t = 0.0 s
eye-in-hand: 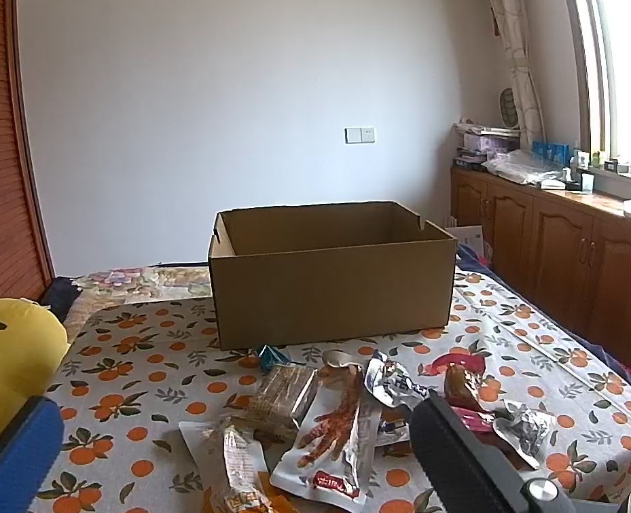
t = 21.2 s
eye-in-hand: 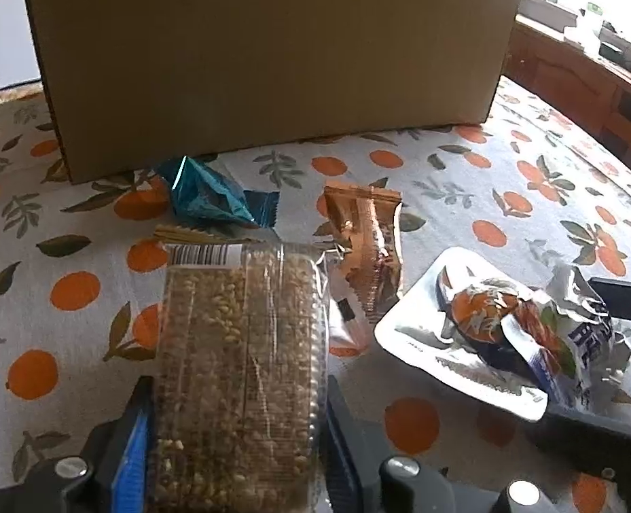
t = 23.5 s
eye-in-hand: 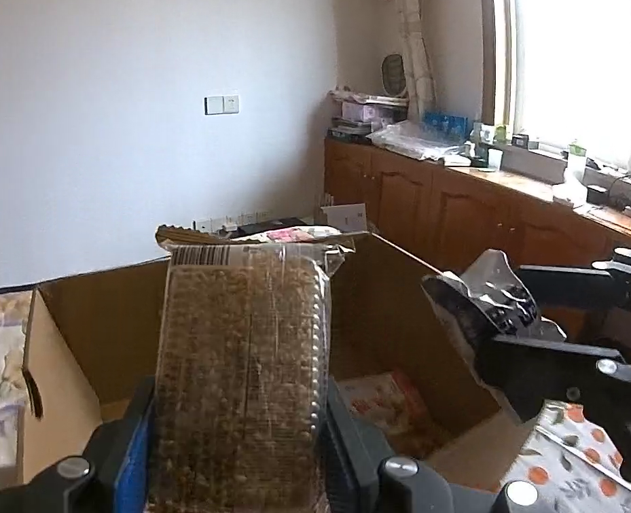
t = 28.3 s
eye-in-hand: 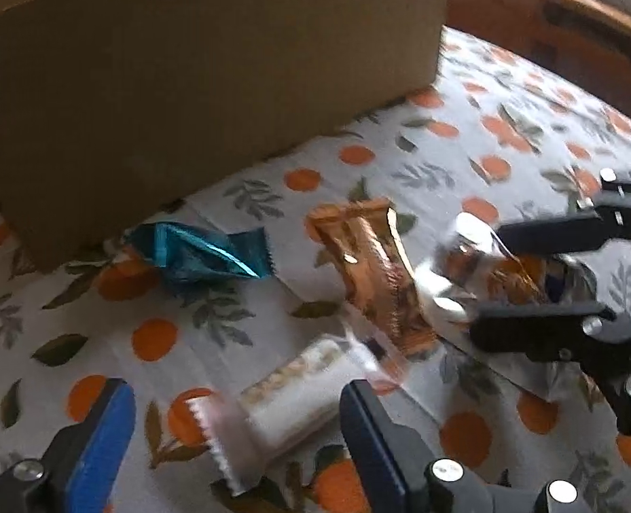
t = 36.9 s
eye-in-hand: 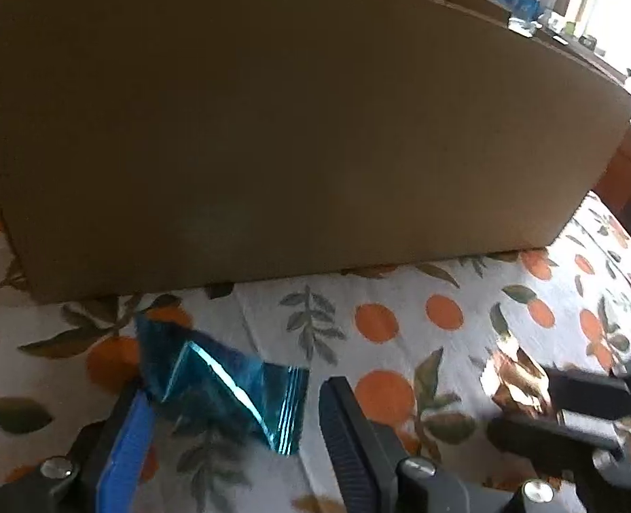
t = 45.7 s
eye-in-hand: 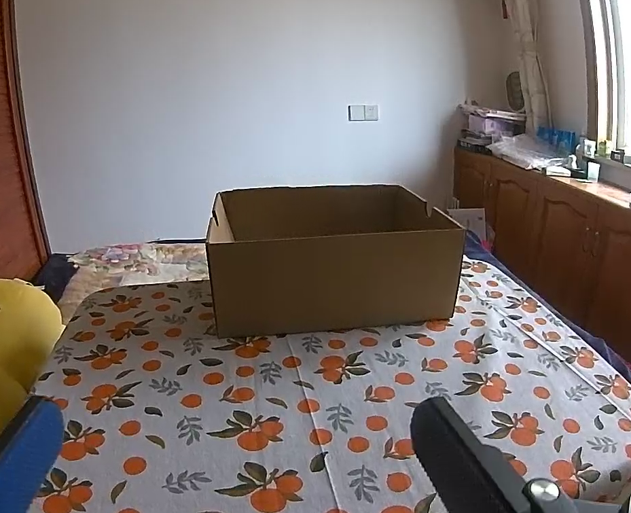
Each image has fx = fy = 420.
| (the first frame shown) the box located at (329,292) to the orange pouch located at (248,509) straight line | 27.8 cm |
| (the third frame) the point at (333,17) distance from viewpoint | 198.0 cm |
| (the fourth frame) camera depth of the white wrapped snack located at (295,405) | 12.0 cm |
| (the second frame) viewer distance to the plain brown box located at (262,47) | 18.6 cm |
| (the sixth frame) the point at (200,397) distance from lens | 37.8 cm |
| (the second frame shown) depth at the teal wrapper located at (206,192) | 16.9 cm |
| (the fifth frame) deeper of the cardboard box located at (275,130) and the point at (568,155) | the point at (568,155) |
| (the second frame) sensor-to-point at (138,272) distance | 15.5 cm |
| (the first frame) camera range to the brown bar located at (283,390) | 36.4 cm |
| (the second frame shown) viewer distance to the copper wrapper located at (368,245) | 16.0 cm |
